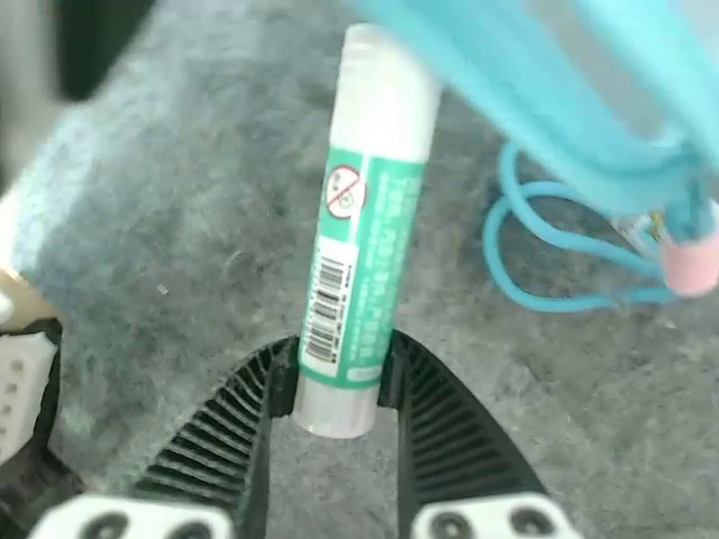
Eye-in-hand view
What's the z-distance of the spot at [105, 264] from the camera?

It's roughly 209 millimeters from the lens.

Please compute the straight-line distance between the spot at [29, 474] and the spot at [495, 318].

That's roughly 229 millimeters.

How far is the spot at [29, 474] from me, looking through this camera?

239 millimeters, roughly.

How far does the camera sit from the spot at [393, 239]?

Roughly 111 millimeters from the viewpoint.

Between the spot at [258, 88] and the spot at [570, 475], what's closest to the camera?

Pretty sure it's the spot at [258, 88].

The spot at [470, 146] — depth?

The camera is 196 millimeters from the spot at [470, 146].

